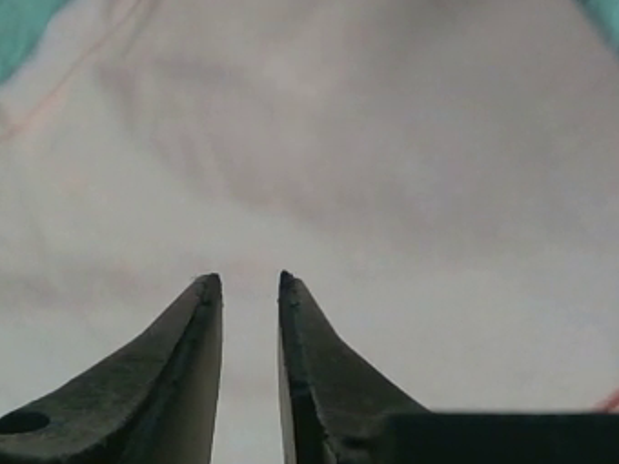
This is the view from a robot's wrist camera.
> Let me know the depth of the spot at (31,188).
The depth is 8.5in.
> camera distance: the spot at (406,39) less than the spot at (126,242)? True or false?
true
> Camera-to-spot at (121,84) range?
It's 7.8in away.
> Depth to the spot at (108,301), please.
Around 9.2in.
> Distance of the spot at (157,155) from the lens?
8.2in, roughly.
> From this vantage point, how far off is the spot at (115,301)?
It's about 9.2in away.
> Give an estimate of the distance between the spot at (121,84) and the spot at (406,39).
3.2in or so.
